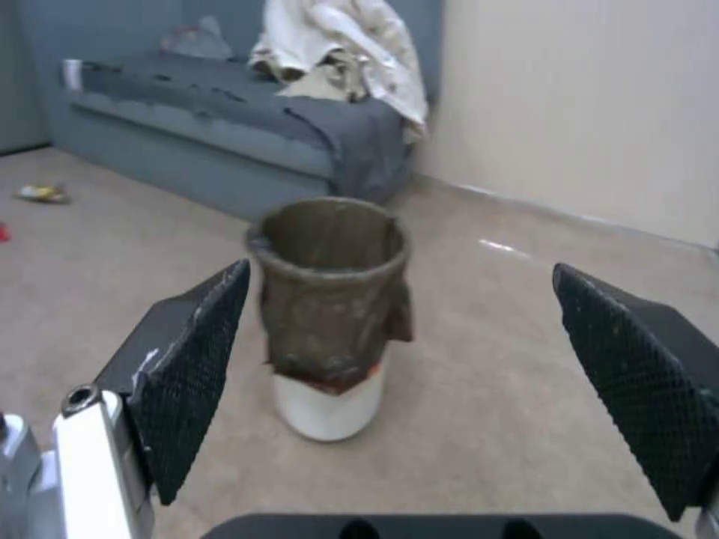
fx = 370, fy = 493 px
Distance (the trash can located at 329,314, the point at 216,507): 250 millimetres
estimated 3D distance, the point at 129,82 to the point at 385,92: 841 millimetres
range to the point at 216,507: 492 millimetres
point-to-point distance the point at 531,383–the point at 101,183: 1466 millimetres
